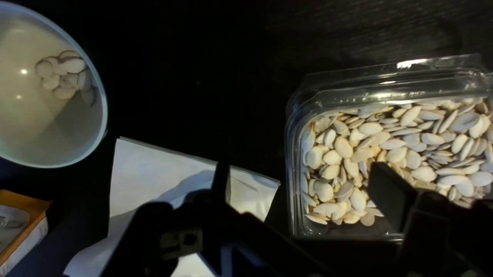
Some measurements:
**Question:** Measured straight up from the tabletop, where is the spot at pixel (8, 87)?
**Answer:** 3.8cm

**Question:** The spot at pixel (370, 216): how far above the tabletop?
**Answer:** 4.9cm

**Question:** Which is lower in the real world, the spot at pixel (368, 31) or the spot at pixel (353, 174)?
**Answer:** The spot at pixel (368, 31)

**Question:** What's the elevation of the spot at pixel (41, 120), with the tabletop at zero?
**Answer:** 3.4cm

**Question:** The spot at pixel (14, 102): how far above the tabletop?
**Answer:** 3.9cm

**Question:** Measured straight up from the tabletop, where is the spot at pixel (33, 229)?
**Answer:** 3.8cm

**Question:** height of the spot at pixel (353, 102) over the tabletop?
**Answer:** 5.4cm

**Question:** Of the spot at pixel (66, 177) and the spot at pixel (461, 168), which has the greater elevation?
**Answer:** The spot at pixel (461, 168)

